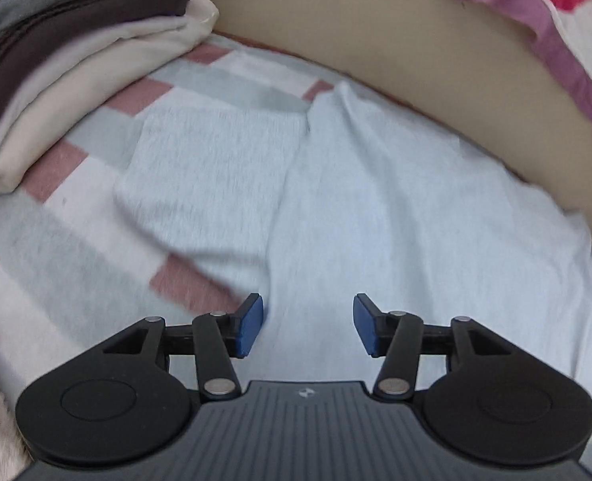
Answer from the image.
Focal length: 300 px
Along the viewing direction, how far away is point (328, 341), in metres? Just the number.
0.191
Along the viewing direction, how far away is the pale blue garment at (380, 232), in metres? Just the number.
0.257
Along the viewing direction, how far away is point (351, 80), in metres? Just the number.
0.346
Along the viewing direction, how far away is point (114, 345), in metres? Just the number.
0.077
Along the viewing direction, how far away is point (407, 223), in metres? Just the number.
0.267
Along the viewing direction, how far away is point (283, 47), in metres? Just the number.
0.359
